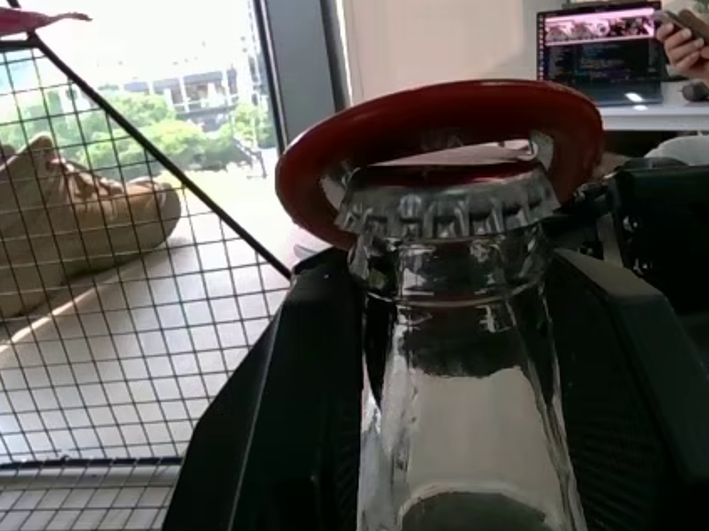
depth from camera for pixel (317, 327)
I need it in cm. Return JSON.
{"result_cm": 8.3}
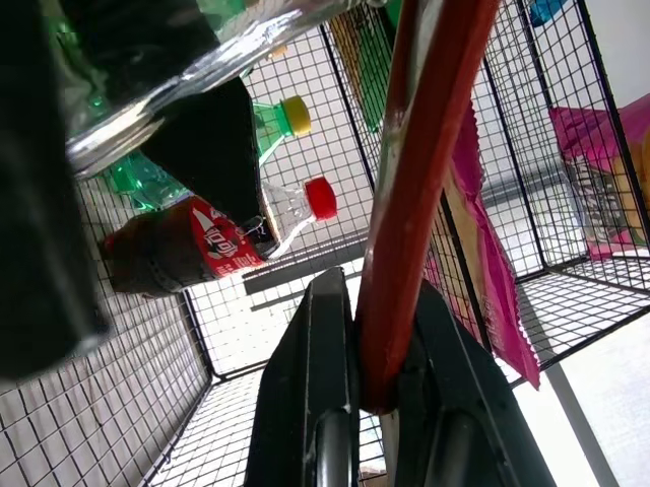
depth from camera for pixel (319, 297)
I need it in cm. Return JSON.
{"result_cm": 7.9}
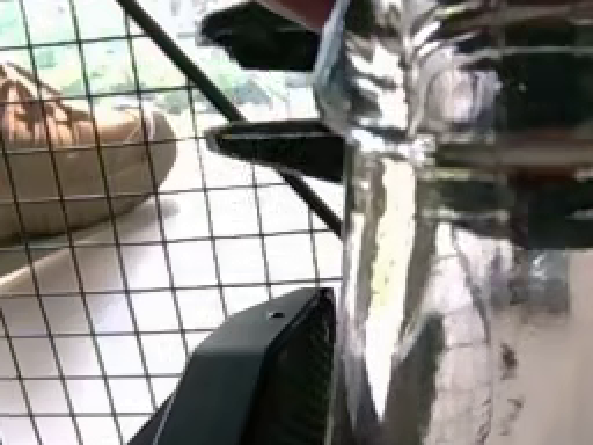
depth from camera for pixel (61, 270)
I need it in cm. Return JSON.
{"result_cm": 53.5}
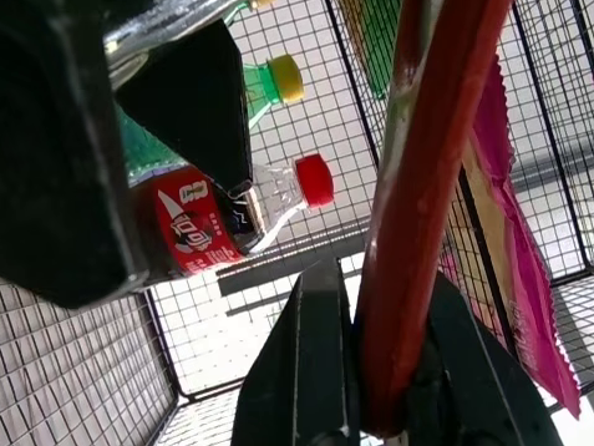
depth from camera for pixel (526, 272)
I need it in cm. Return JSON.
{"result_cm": 18.4}
